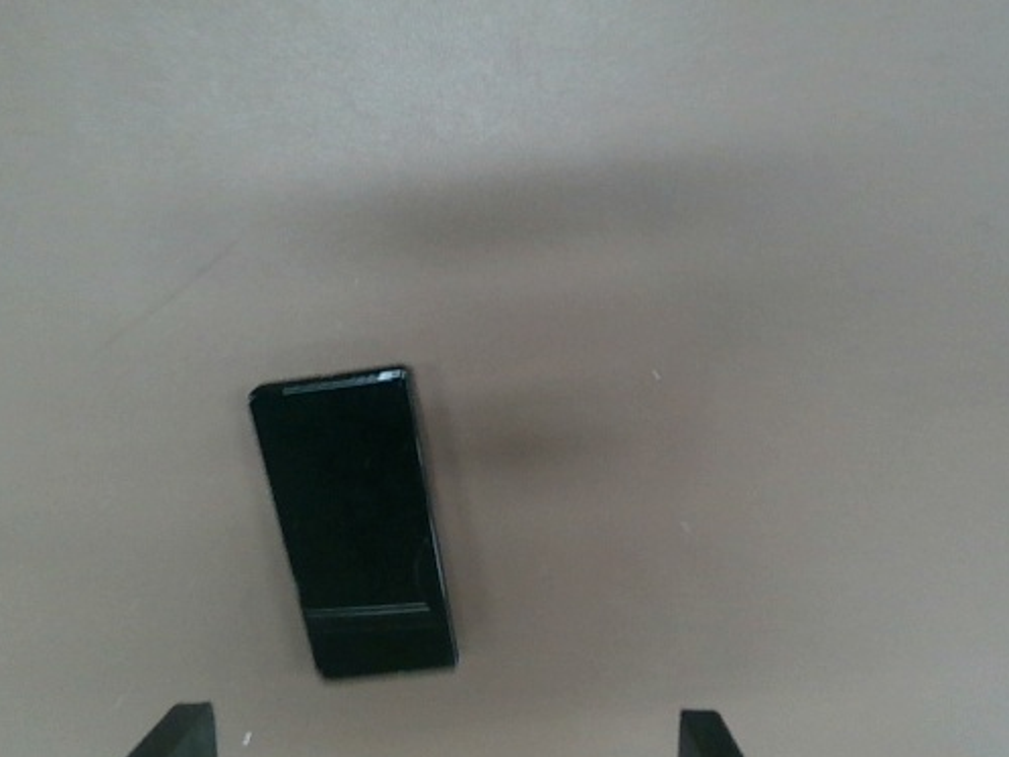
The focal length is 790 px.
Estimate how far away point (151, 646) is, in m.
0.394
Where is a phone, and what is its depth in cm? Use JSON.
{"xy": [335, 437], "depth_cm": 34.9}
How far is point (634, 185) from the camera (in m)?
0.321
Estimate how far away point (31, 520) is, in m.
0.364
